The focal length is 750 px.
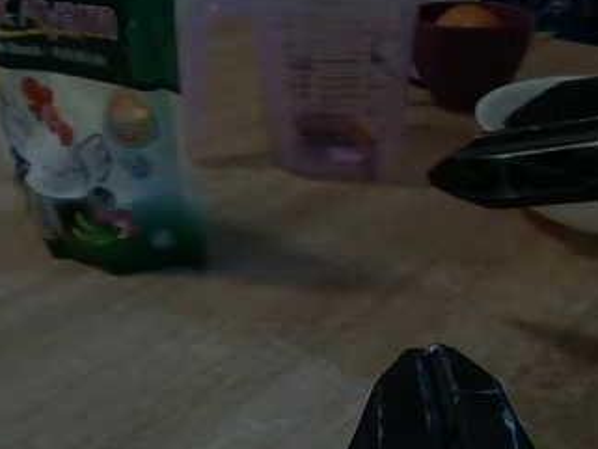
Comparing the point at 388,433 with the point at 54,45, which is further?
the point at 54,45

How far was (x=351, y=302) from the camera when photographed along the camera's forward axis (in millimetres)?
325

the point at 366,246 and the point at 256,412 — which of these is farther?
the point at 366,246

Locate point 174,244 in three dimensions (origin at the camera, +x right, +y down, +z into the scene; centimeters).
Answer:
(-5.8, 1.1, 35.0)

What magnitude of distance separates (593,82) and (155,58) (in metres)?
0.165

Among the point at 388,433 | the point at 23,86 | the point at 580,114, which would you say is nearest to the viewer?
the point at 388,433

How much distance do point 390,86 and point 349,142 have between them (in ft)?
0.130

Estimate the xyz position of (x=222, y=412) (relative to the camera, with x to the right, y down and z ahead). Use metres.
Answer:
(-0.028, 0.068, 0.263)

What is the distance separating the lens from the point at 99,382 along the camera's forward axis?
28.1cm

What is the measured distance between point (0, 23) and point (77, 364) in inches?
5.91

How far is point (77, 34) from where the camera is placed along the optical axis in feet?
1.026

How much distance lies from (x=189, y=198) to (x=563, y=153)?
0.168 metres

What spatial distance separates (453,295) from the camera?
327mm

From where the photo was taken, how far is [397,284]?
0.337 metres

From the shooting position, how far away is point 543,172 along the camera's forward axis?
0.243m

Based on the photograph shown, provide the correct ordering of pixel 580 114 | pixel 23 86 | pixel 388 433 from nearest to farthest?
pixel 388 433
pixel 580 114
pixel 23 86

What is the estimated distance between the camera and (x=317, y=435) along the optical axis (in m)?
0.249

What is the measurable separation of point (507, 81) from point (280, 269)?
0.283 meters

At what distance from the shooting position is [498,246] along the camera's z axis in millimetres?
366

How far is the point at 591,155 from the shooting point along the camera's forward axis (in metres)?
0.231

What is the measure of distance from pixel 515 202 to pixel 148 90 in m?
0.152

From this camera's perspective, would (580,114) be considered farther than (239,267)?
No

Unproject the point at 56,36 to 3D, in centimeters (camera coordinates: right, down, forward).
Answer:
(-9.9, -7.6, 31.9)
